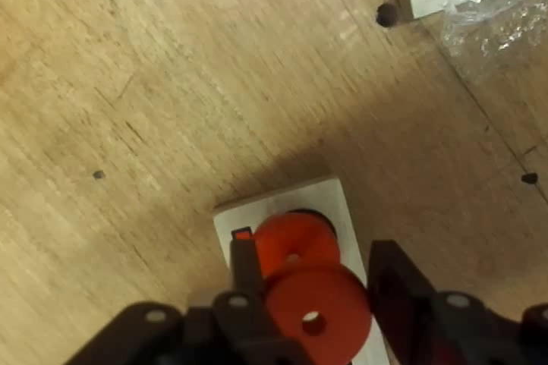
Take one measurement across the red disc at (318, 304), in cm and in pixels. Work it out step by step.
True span ~ 3.1 cm
Edges: (283, 269), (361, 347)
Span in the image = sqrt((361 - 283)**2 + (347 - 269)**2) = 110 px
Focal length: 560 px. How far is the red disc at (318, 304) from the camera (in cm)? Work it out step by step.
Depth = focal length * true span / span in the image = 560 * 3.1 / 110 = 15.8 cm
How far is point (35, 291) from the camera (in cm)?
24.6
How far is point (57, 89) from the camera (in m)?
0.227
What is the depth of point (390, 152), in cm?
23.0
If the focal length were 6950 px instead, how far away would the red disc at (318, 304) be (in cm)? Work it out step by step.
Depth = focal length * true span / span in the image = 6950 * 3.1 / 110 = 195.9 cm
